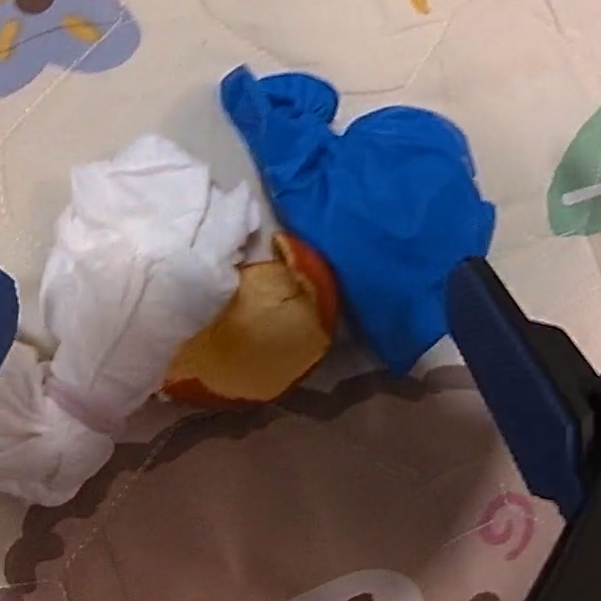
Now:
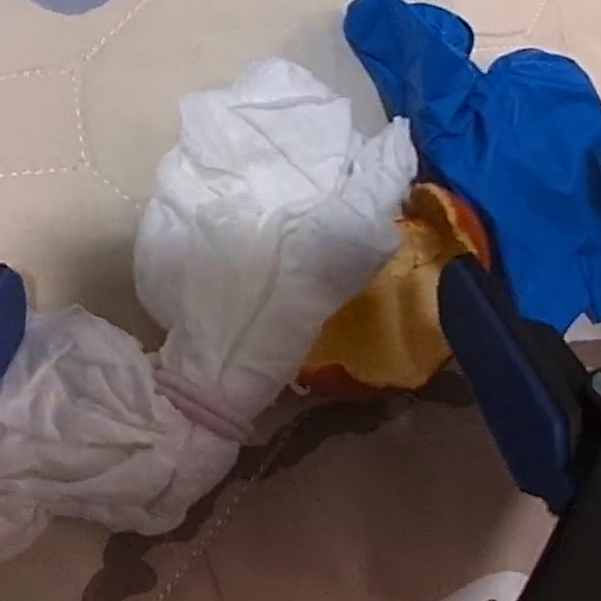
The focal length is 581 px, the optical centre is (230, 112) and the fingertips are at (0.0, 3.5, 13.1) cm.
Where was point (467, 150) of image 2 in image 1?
[312, 203]
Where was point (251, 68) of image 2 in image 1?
[131, 141]
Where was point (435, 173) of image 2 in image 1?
[281, 224]
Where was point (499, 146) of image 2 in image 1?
[340, 199]
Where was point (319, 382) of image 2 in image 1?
[181, 392]
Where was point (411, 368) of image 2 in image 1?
[266, 384]
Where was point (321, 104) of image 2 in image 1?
[181, 169]
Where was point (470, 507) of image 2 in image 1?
[342, 509]
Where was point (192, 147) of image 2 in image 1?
[80, 206]
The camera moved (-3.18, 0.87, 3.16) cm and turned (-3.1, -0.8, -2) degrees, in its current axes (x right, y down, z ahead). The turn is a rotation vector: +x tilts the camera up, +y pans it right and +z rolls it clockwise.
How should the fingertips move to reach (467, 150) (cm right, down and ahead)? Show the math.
In image 1: (312, 203)
Lens distortion: too large to triangulate
Depth: about 12.9 cm
Right of the camera: about 5.6 cm
Down from the camera: about 0.9 cm
Offset = (right, down, depth) - fingertips = (5.6, 0.9, 12.9) - (0.0, 3.5, 13.1) = (5.6, -2.6, -0.2) cm
Would closing now pinch that exact spot? no
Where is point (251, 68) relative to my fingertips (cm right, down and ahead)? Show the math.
In image 1: (131, 141)
Lens distortion: small
With the camera's turn undone = (131, 141) rotated by (3.1, 0.8, 2) degrees = (139, 106)
Shift in x = 139 - 251 = -112 px
Pixels from centre = 139 - 230 = -91 px
Depth = (focal length * move right - pixels from centre * move ahead) / shift = (581 * (-3.18) - (-91) * 3.16) / (-112) = (-1847.58 - (-287.56)) / (-112) = -1560.02 / (-112) = 13.9 cm
Right of the camera = (x - centre x) * depth / focal length = (251 - 230) * 13.9 / 581 = 0.5 cm
Down from the camera = (y - centre y) * depth / focal length = (68 - 112) * 13.9 / 581 = -1.1 cm
Offset = (right, down, depth) - fingertips = (0.5, -1.1, 13.9) - (0.0, 3.5, 13.1) = (0.5, -4.6, 0.8) cm
Would closing now pinch that exact spot? no
